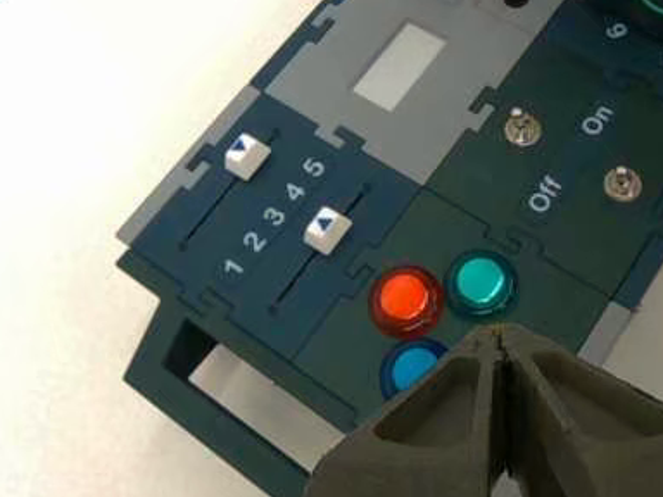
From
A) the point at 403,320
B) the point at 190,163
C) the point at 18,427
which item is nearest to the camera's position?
the point at 403,320

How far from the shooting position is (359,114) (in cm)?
36.5

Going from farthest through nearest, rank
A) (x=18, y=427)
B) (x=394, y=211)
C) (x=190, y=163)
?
(x=18, y=427) > (x=190, y=163) > (x=394, y=211)

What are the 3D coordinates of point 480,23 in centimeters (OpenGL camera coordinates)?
(7.6, 11.4, -37.0)

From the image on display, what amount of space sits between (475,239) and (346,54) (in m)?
0.121

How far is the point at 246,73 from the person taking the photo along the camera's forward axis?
495 millimetres

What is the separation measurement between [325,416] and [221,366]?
0.122 metres

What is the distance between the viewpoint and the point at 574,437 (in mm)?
86

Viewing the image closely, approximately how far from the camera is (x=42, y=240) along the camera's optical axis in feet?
1.574

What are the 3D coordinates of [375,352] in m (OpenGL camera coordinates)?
(0.020, -0.044, -0.319)

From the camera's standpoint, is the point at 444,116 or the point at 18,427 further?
the point at 18,427

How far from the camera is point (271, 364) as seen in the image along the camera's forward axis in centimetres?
32.9

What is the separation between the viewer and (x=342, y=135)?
36.2 cm

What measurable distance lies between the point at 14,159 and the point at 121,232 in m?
0.178

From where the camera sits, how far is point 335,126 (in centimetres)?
36.5

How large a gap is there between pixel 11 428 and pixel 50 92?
0.218 m

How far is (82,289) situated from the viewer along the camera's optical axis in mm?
461

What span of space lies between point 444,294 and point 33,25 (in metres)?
0.381

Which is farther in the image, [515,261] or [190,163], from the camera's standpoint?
[190,163]

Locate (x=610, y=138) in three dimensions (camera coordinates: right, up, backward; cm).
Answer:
(12.9, 5.1, -33.1)

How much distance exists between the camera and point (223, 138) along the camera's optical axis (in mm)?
375

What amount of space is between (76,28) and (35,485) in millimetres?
300

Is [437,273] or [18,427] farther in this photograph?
[18,427]
